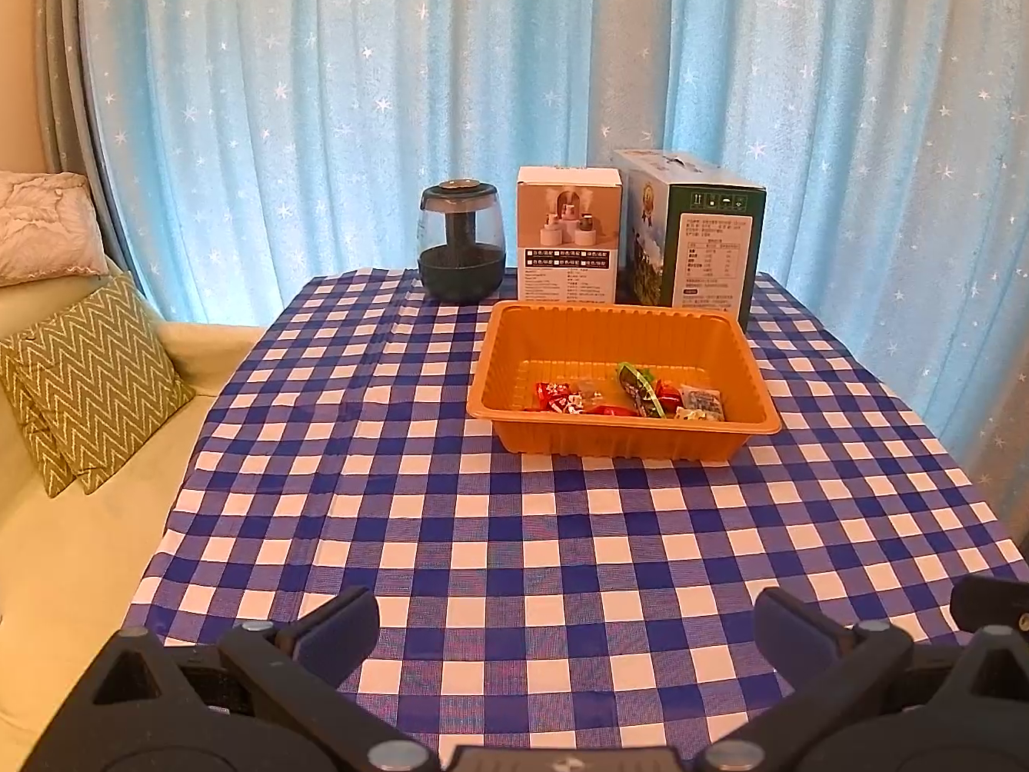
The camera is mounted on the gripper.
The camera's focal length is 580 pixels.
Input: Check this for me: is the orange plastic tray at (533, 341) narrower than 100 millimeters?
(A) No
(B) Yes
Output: A
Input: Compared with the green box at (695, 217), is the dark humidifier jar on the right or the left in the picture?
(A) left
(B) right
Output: A
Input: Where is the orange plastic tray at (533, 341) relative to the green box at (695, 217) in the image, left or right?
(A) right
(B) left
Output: B
